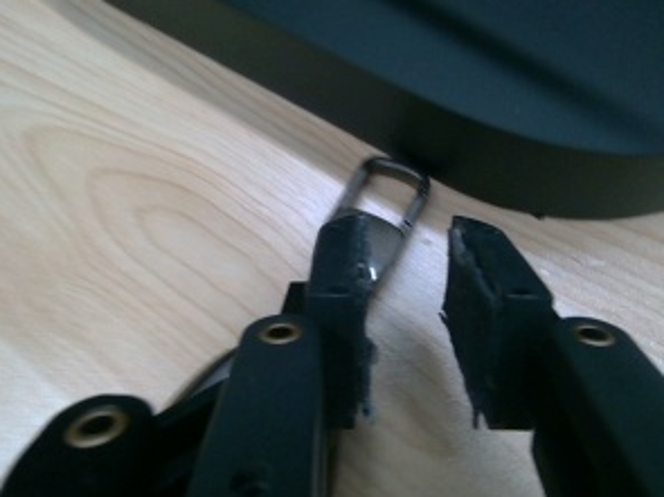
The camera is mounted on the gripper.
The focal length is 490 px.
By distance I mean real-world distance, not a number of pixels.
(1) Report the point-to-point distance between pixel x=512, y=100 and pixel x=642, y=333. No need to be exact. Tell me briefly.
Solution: 3 inches or so.
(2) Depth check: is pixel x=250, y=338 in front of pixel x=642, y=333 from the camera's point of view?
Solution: yep
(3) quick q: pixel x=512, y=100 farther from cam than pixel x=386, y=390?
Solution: yep
